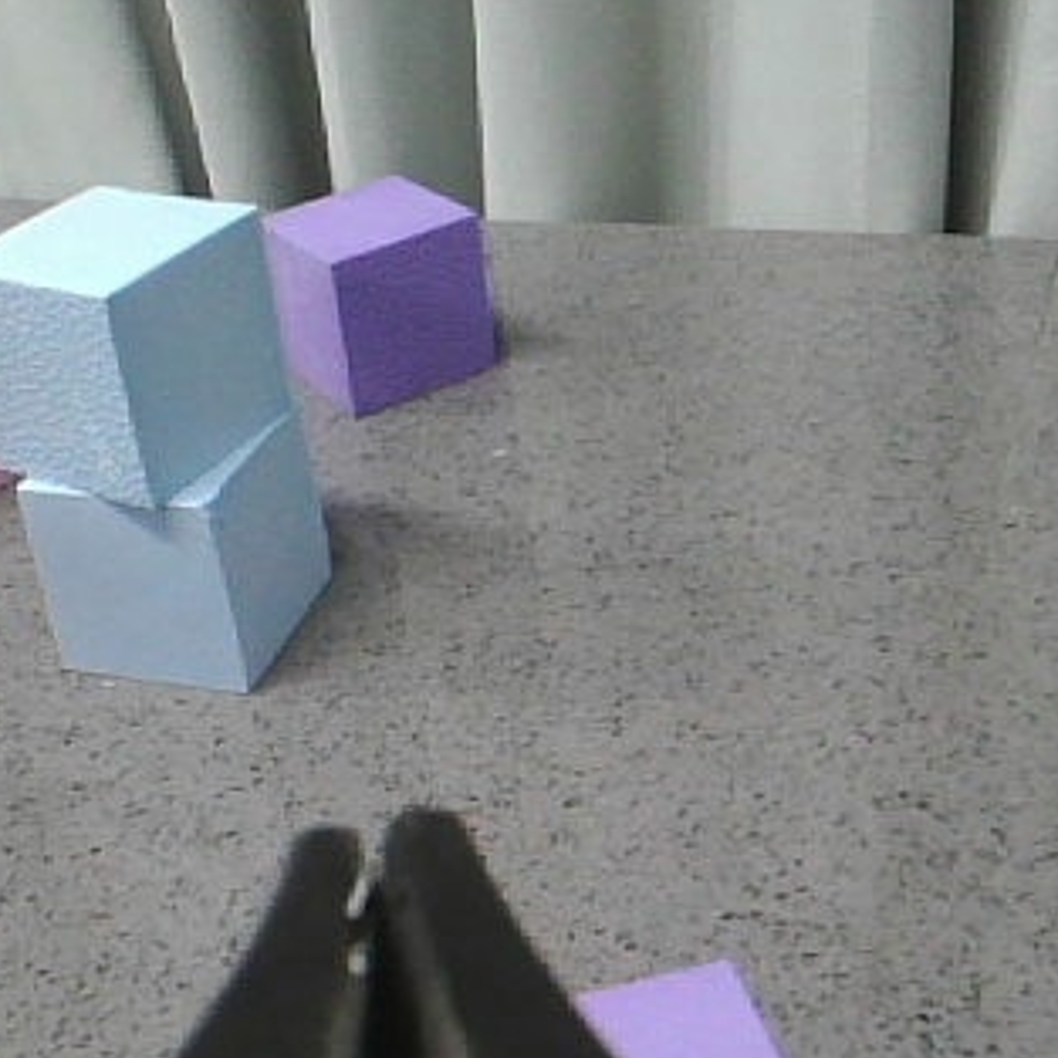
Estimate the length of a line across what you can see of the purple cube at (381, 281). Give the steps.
Physical size ≈ 7.7 cm
Endpoints: (354, 191), (415, 395)
Size in the image = √((415 − 354)² + (395 − 191)²) = 213 px
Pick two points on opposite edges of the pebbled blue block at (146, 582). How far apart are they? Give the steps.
Physical size ≈ 8.0 cm
Endpoints: (50, 607), (325, 537)
Size in the image = √((325 − 50)² + (607 − 537)²) = 284 px
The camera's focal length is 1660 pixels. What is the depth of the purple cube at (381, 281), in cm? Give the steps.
Distance = focal length × physical size ÷ size in the image = 1660 × 7.7 ÷ 213 = 60.0 cm
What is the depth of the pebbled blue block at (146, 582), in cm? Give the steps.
Distance = focal length × physical size ÷ size in the image = 1660 × 8.0 ÷ 284 = 46.8 cm
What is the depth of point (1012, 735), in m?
0.40
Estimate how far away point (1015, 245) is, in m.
0.63
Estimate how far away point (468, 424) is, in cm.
56.9
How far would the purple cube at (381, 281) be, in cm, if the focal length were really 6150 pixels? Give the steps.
Distance = focal length × physical size ÷ size in the image = 6150 × 7.7 ÷ 213 = 222.3 cm
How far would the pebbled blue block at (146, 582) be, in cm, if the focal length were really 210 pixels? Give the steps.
Distance = focal length × physical size ÷ size in the image = 210 × 8.0 ÷ 284 = 5.9 cm
